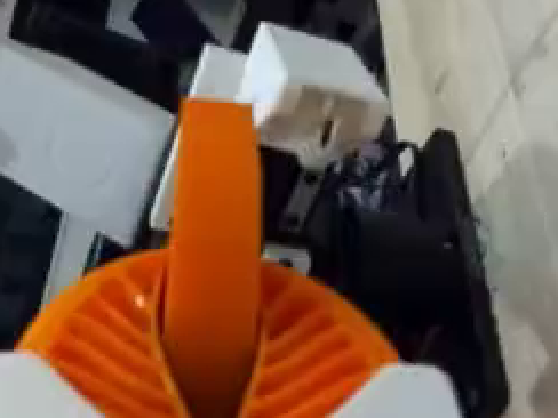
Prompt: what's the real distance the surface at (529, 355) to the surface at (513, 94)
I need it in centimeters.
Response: 15.1

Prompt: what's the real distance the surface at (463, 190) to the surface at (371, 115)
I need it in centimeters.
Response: 26.1

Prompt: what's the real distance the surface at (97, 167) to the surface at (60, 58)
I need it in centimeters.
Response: 5.1

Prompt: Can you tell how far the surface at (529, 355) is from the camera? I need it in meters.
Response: 0.406

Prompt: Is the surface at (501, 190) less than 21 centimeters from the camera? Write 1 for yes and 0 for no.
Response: 0

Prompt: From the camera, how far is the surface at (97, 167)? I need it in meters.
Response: 0.335

